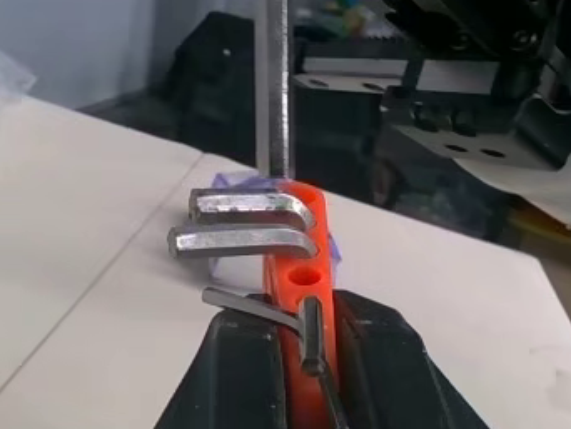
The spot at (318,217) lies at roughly 9.5 cm from the camera.
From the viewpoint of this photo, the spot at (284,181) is 9.7 cm away.
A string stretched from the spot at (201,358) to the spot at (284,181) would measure 3.3 cm.
